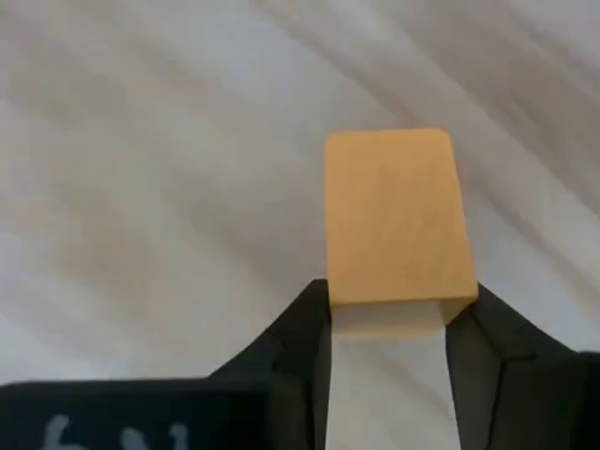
How far does the point at <551, 179> lie from the point of view of this shot in m? 0.112
Quick check: how far is the point at <551, 179> from the point at <205, 251> in m? 0.108
The orange block at pixel <398, 219> — depth in m? 0.085
i need the depth for the point at <316, 394>
[m] 0.084
Can you see whether the point at <405, 228> or the point at <205, 251> is farther from the camera? point at <205, 251>
